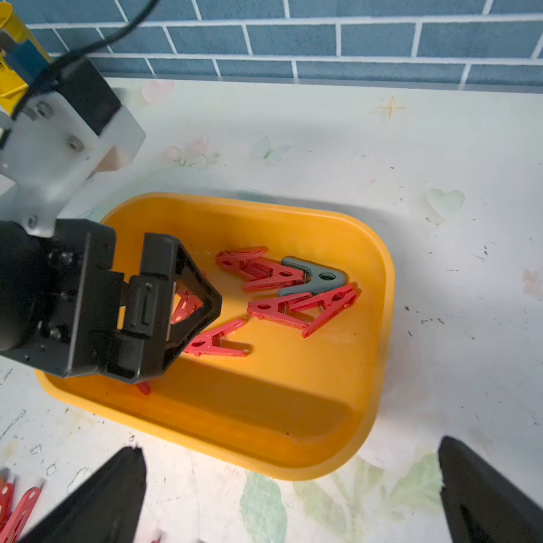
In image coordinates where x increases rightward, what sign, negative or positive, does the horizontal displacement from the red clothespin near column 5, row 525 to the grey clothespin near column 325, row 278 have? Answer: positive
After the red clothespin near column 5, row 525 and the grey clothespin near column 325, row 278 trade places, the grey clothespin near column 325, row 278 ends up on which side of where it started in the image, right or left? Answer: left
